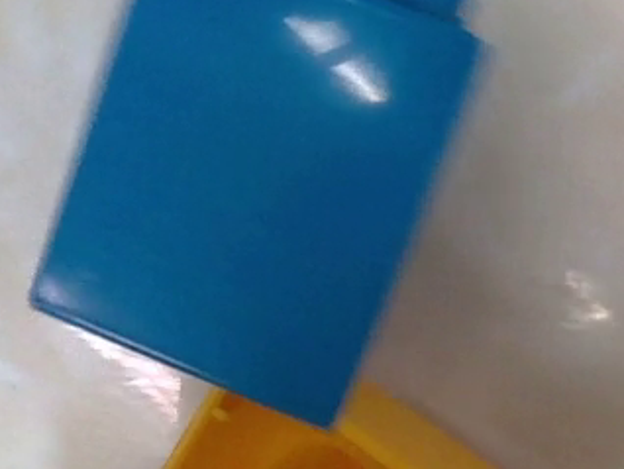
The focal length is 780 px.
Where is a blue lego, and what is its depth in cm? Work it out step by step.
Location: (271, 126)
Endpoints: (103, 90), (419, 214)
Size in the image = √((419 − 103)² + (214 − 90)²) = 339 px
True size ≈ 3.0 cm
Depth = focal length × true size / size in the image = 780 × 3.0 / 339 = 6.9 cm
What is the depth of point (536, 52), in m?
0.096
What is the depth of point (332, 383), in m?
0.070
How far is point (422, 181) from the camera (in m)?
0.068
